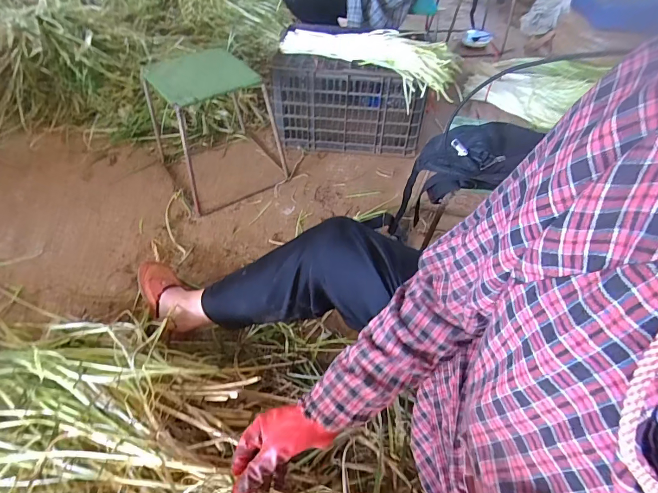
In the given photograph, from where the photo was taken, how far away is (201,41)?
1775mm

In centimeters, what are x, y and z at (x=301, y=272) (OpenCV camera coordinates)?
(-4.3, 4.0, 58.6)

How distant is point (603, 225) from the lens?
0.184m

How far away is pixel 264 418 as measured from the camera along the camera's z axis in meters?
0.443

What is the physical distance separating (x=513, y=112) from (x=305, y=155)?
75.8cm

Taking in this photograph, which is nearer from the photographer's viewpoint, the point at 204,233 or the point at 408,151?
the point at 204,233

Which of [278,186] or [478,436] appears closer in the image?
[478,436]

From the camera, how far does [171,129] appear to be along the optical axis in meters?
1.301

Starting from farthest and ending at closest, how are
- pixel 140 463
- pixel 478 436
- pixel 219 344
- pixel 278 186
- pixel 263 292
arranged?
1. pixel 278 186
2. pixel 219 344
3. pixel 263 292
4. pixel 140 463
5. pixel 478 436

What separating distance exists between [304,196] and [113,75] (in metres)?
0.918

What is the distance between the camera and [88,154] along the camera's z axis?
119.7 cm

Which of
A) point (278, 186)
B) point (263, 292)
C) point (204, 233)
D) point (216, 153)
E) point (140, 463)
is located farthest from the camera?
point (216, 153)

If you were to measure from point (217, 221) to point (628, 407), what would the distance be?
0.978 metres

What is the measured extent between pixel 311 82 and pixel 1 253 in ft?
3.049

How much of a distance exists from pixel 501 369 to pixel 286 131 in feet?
3.575

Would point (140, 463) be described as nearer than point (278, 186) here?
Yes

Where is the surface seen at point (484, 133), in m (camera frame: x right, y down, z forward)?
(0.275, -0.200, 0.661)

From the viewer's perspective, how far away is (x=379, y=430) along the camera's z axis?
649 millimetres

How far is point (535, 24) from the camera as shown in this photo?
5.783ft

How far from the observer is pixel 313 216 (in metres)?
1.030

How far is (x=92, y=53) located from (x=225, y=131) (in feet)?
1.879

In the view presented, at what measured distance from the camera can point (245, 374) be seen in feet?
2.177

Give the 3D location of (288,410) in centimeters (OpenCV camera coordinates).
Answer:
(-4.7, 19.2, 43.6)
